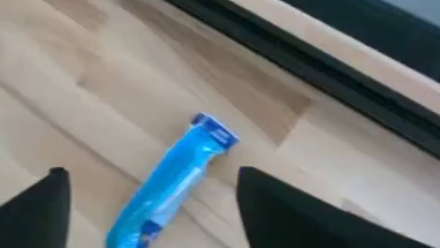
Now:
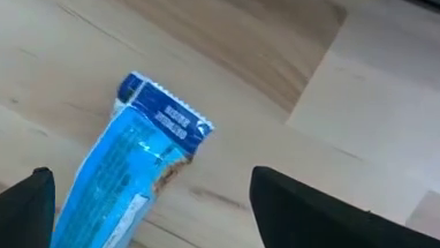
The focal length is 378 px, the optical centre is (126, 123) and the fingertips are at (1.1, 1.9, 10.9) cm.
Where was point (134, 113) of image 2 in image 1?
[199, 130]
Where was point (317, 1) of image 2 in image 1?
[298, 94]
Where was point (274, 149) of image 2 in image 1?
[266, 163]
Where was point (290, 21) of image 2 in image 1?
[284, 101]
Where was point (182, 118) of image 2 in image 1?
[225, 134]
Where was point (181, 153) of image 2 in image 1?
[222, 150]
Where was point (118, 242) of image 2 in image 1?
[173, 199]
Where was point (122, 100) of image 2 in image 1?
[193, 124]
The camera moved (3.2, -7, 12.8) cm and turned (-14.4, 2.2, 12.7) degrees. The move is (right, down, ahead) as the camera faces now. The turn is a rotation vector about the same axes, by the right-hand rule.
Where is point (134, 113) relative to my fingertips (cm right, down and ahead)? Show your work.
Same point in image 1: (199, 130)
Lens distortion: small
With the camera's turn undone = (199, 130) rotated by (14.4, -2.2, -12.7) degrees = (175, 19)
Parallax in y = 19 − 113 = -94 px
Pixels from centre = 19 − 123 = -104 px
Depth = (focal length × move down − pixels from centre × move ahead) / parallax = (378 × (-7) − (-104) × 12.8) / (-94) = (-2646 − (-1331.2)) / (-94) = -1314.8 / (-94) = 14.0 cm
Right of the camera = (x − centre x) × depth / focal length = (134 − 126) × 14.0 / 378 = 0.3 cm
Down from the camera = (y − centre y) × depth / focal length = (113 − 123) × 14.0 / 378 = -0.4 cm
From the fingertips = (right, down, depth) − fingertips = (0.3, -0.4, 14.0) − (1.1, 1.9, 10.9) = (-0.8, -2.3, 3.1) cm
Is that point where the fingertips would close? no
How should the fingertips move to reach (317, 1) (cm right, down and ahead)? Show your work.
Same point in image 1: (298, 94)
Lens distortion: small
With the camera's turn undone = (298, 94) rotated by (14.4, -2.2, -12.7) degrees = (270, -42)
Parallax in x = 270 − 317 = -47 px
Pixels from centre = 270 − 126 = 144 px
Depth = (focal length × move right − pixels from centre × move ahead) / parallax = (378 × 3.2 − 144 × 12.8) / (-47) = (1209.6 − 1843.2) / (-47) = -633.6 / (-47) = 13.5 cm
Right of the camera = (x − centre x) × depth / focal length = (317 − 126) × 13.5 / 378 = 6.8 cm
Down from the camera = (y − centre y) × depth / focal length = (1 − 123) × 13.5 / 378 = -4.4 cm
From the fingertips = (right, down, depth) − fingertips = (6.8, -4.4, 13.5) − (1.1, 1.9, 10.9) = (5.7, -6.3, 2.6) cm
Is that point where the fingertips would close? no
